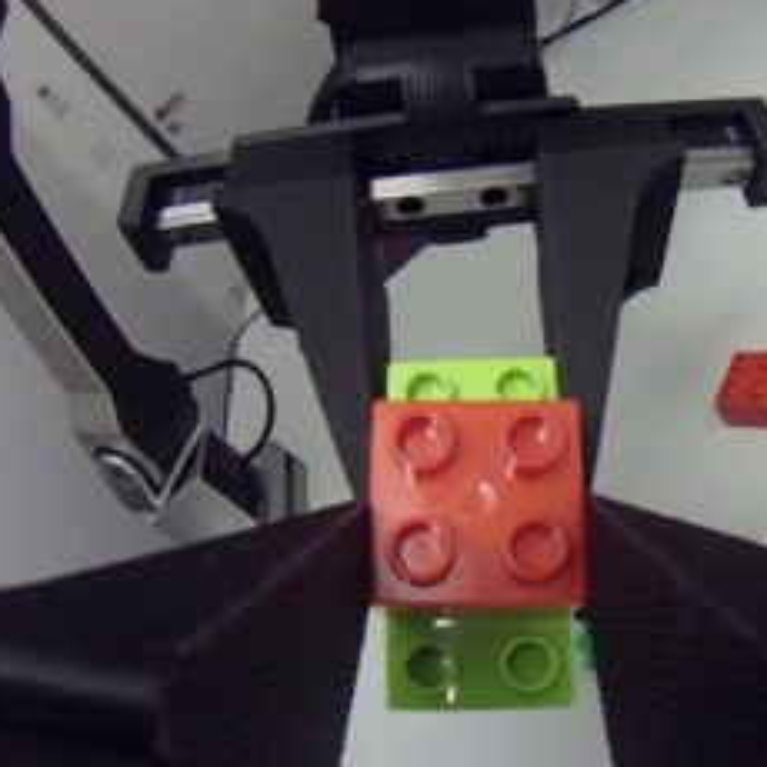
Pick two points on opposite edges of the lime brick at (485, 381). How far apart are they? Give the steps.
Actual size ≈ 3.0 cm
Edge pixels: (388, 384), (554, 379)
Apparent size = √((554 - 388)² + (384 - 379)²) = 166 px
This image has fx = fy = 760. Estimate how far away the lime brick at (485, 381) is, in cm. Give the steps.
Distance = focal length · actual size / apparent size = 760 · 3.0 / 166 = 13.7 cm
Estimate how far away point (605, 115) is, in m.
0.162
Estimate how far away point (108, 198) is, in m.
2.678
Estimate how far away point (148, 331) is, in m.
2.518
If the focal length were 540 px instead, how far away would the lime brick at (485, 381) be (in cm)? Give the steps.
Distance = focal length · actual size / apparent size = 540 · 3.0 / 166 = 9.8 cm
